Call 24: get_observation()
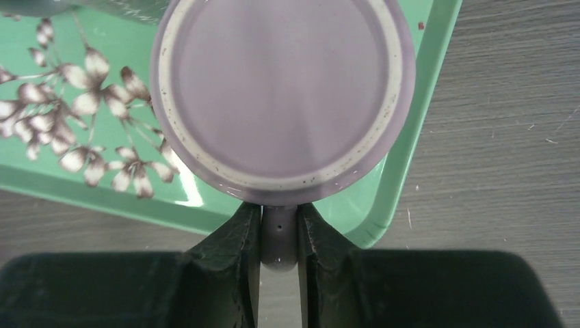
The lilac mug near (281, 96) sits 10.9 centimeters from the camera.
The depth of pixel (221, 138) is 10.9 centimeters.
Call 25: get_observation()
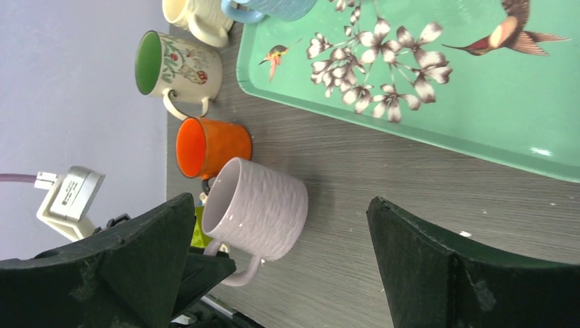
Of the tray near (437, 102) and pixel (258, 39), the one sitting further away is pixel (258, 39).
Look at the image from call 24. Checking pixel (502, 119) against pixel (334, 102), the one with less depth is pixel (334, 102).
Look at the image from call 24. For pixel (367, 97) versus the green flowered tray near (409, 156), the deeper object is the green flowered tray near (409, 156).
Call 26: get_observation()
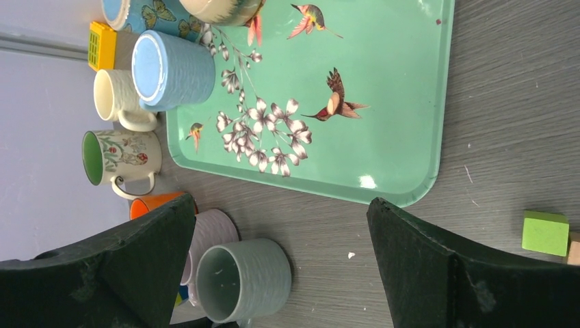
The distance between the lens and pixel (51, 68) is 71.3 centimeters.
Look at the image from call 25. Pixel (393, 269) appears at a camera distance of 11.4 centimeters.
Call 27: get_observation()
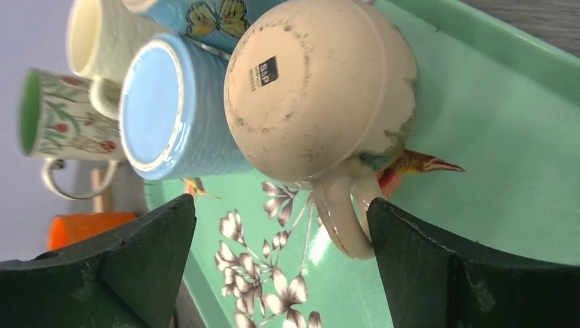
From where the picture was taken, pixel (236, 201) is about 27.0 centimeters away.
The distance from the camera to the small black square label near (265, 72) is 12.8 centimeters.
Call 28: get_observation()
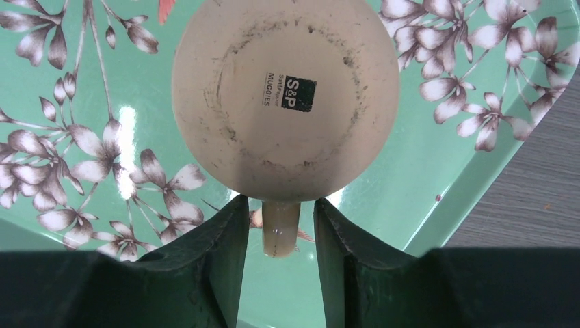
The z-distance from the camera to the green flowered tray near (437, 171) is 20.5 centimeters.
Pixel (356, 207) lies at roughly 21.0 centimeters from the camera.
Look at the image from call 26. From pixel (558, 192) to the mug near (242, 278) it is 30.0 centimeters.
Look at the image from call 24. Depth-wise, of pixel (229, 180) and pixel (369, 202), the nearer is pixel (229, 180).
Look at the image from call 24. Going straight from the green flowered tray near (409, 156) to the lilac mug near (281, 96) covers 12.1 centimeters.
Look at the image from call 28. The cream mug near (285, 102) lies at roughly 8.8 centimeters from the camera.
